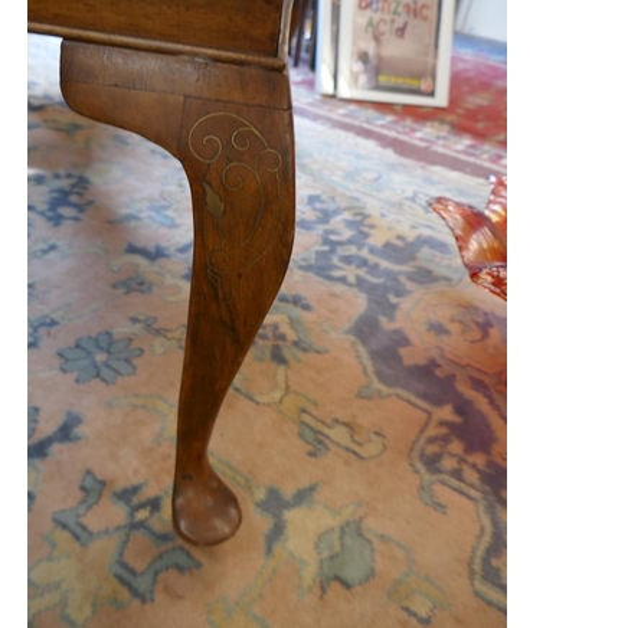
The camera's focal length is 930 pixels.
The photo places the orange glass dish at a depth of 1.132m.
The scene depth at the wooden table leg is 0.719m.
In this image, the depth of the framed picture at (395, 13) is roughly 2.307m.
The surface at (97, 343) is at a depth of 1.056m.
